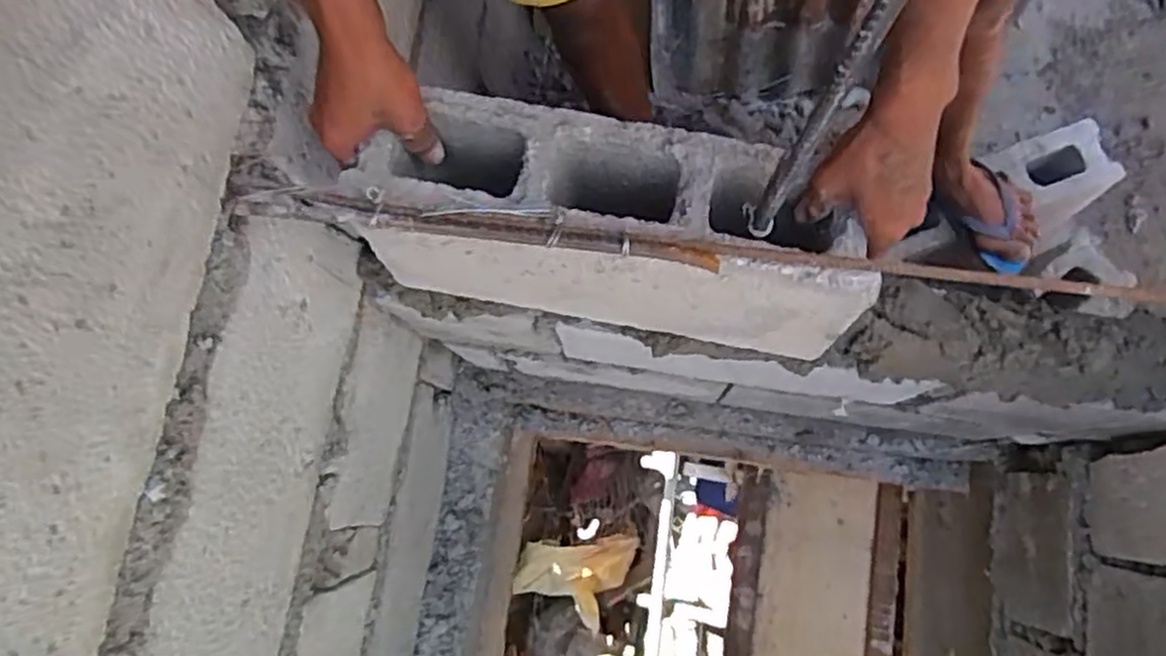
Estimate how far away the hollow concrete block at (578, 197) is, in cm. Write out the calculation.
Edges: (338, 176), (882, 279)
Real size ≈ 44.6 cm
Size in pixels = sqrt((882 - 338)^2 + (279 - 176)^2) = 554 px
Focal length ≈ 750 px
Depth = focal length * real size / size in pixels = 750 * 44.6 / 554 = 60.4 cm
